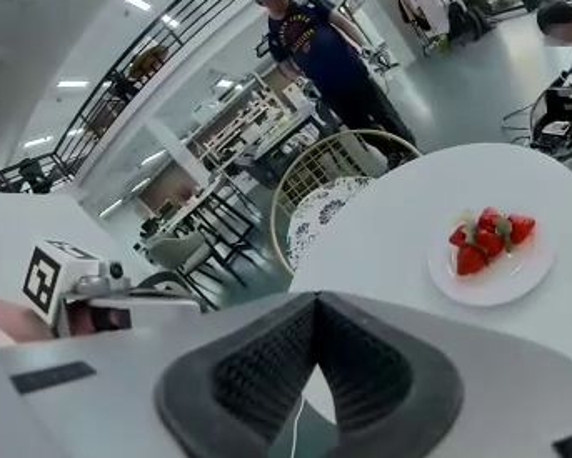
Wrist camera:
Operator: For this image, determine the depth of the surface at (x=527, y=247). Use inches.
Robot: 8.2 inches
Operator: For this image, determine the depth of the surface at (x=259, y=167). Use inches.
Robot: 81.4 inches
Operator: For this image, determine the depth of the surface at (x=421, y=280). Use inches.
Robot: 11.8 inches
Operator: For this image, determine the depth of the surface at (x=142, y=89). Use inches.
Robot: 160.9 inches
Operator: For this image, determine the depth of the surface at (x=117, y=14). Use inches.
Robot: 131.7 inches
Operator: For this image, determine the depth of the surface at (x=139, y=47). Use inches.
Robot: 151.0 inches
